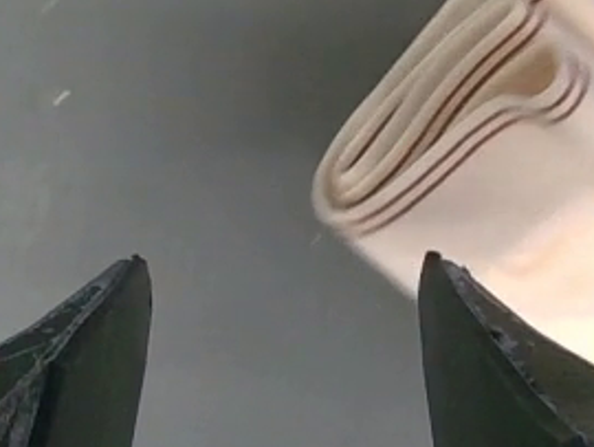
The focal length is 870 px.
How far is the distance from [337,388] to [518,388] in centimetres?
15.1

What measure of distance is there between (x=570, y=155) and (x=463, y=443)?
95mm

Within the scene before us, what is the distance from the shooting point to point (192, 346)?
22.9 cm

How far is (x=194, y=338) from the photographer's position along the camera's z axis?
0.228 m

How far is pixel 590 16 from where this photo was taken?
0.623 feet

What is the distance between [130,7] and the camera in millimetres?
194

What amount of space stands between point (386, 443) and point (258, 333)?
0.052 metres

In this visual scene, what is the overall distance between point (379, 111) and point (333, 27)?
0.023 m

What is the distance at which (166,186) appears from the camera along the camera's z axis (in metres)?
0.211

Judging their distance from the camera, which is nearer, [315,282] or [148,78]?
[148,78]

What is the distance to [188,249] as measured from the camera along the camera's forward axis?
0.715ft

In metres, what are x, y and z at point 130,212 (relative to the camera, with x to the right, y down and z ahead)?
(-0.041, -0.003, 0.212)

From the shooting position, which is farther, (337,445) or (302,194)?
(337,445)

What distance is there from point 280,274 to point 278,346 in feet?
0.070

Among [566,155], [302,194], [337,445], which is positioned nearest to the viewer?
[566,155]

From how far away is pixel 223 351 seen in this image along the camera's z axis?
9.07 inches

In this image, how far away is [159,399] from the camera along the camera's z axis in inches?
9.20

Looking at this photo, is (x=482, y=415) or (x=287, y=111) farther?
(x=287, y=111)

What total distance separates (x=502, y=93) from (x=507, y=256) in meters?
0.039

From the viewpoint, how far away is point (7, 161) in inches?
8.03

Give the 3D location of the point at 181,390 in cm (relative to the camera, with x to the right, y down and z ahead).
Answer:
(-3.1, 4.4, 23.3)

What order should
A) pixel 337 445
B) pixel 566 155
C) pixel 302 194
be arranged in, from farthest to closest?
pixel 337 445 → pixel 302 194 → pixel 566 155

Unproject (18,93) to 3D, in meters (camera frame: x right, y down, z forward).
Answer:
(-0.064, -0.030, 0.198)
